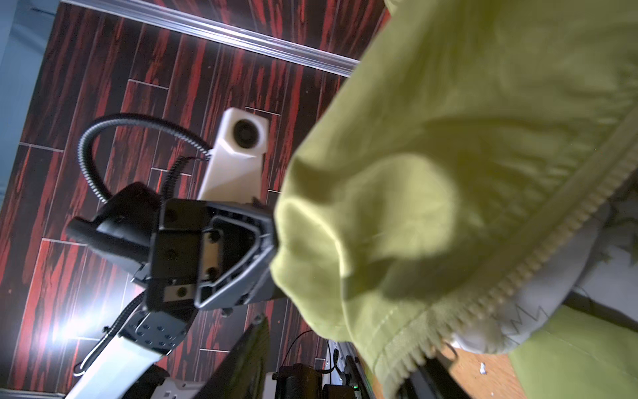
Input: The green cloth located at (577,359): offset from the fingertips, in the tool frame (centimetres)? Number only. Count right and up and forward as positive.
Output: +14, -4, +1
